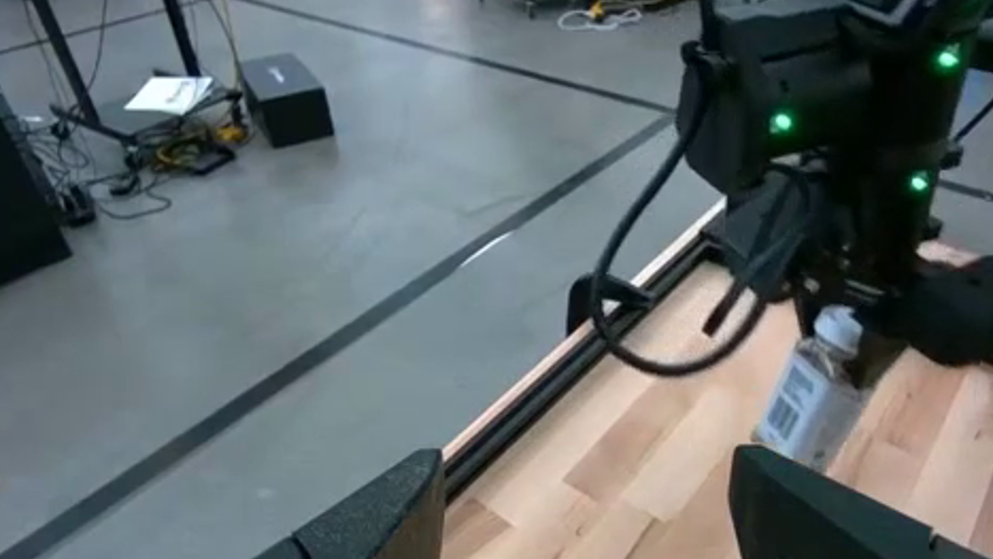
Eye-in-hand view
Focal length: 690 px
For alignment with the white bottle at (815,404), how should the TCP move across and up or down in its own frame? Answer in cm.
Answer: The sideways and vertical offset from the gripper's axis to the white bottle at (815,404) is 16.2 centimeters to the right and 11.3 centimeters down.
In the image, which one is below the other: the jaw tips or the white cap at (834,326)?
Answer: The jaw tips appear below the white cap at (834,326) in the image.
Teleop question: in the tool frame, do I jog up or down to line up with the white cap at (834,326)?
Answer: To aim directly at the white cap at (834,326), the end effector must shift, in its own frame, down.
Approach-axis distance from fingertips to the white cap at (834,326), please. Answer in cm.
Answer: Measured along the approach axis, the fingertips are short of the white cap at (834,326) by 26.9 centimeters.
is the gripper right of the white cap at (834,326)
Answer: No
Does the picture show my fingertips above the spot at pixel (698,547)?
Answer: Yes.
